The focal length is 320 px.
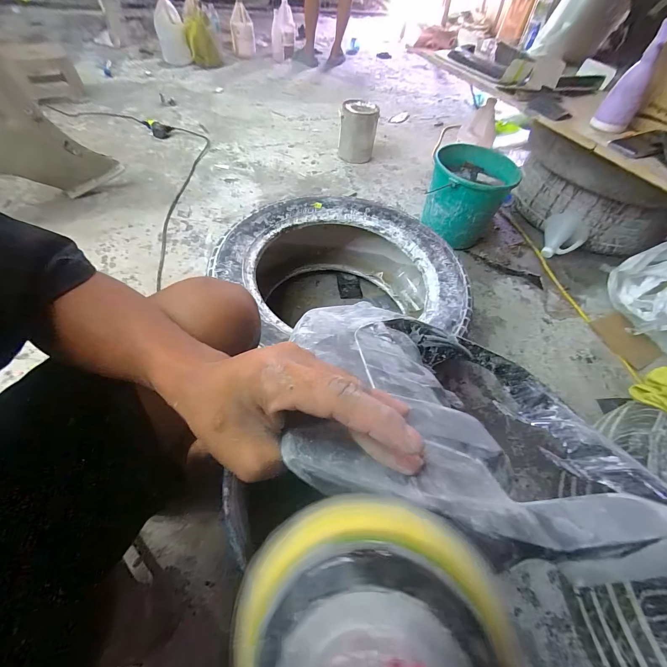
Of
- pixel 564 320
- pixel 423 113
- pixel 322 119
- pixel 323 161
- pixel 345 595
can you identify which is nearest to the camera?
pixel 345 595

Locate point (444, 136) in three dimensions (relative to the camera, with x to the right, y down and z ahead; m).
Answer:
(0.641, -1.135, 1.838)

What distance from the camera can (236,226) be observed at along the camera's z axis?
0.763 metres

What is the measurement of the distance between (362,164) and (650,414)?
1.394m

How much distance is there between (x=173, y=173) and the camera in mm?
1322

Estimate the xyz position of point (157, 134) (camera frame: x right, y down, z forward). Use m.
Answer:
(-0.840, -0.948, 1.518)

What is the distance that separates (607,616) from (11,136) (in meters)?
1.765

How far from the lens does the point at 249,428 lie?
180 millimetres

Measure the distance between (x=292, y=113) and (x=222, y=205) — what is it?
0.976 meters

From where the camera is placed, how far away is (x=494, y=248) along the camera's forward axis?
3.990ft

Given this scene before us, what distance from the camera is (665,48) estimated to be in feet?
2.511

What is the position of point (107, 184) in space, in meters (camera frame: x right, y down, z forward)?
(-0.826, -0.542, 1.163)

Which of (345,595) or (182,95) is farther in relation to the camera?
(182,95)

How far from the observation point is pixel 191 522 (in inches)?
23.59

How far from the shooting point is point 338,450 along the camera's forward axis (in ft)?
0.595

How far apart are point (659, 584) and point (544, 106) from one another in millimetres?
1143

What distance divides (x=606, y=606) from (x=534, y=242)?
1174mm

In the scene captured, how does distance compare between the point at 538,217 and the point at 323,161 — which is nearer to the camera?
the point at 538,217

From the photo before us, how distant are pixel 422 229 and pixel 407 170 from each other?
0.869m

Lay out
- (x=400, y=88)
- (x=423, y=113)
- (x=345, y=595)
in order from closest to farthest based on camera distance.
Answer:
(x=345, y=595), (x=423, y=113), (x=400, y=88)

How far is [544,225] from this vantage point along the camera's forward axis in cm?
126.3

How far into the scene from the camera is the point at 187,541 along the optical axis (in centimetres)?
57.8

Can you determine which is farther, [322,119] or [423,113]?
[423,113]
